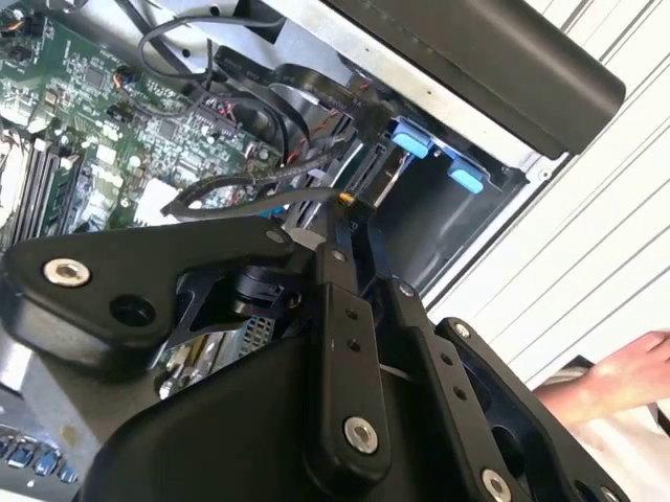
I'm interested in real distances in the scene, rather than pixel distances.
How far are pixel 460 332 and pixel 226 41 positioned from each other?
0.594 ft

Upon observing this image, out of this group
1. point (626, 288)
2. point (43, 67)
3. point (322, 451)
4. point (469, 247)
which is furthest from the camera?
point (626, 288)

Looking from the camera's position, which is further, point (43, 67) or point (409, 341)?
point (43, 67)

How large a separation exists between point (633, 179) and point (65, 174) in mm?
447

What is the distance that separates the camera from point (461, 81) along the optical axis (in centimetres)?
15.0

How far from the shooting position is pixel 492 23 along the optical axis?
0.465 ft

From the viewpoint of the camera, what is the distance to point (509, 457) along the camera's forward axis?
0.095 m

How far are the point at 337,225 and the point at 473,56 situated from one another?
77mm

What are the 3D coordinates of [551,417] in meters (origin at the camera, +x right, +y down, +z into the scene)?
(0.051, 0.039, 0.096)

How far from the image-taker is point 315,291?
0.340 feet

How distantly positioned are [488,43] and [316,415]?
0.137 m

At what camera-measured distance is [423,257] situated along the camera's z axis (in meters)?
0.237

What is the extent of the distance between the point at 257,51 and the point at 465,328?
0.172 m

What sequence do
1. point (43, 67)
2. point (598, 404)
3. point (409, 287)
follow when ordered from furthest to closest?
point (598, 404)
point (43, 67)
point (409, 287)

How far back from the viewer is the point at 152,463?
0.179 feet

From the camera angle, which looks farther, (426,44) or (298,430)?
(426,44)

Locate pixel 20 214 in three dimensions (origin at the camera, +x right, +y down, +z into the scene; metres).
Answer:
(-0.256, -0.028, 0.335)

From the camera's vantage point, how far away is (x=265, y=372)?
78mm

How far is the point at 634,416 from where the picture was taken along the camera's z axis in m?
0.671

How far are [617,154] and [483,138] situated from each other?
0.765 ft

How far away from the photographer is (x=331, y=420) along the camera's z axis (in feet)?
0.215

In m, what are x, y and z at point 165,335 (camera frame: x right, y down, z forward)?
(-0.028, 0.014, 0.069)
